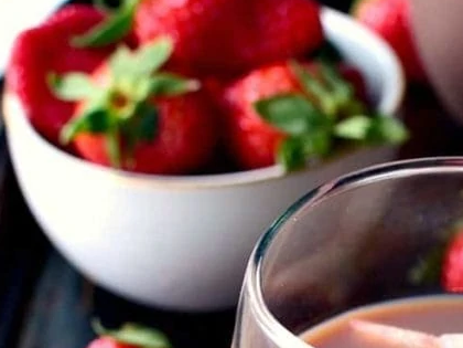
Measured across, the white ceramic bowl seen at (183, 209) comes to 9.6 cm.
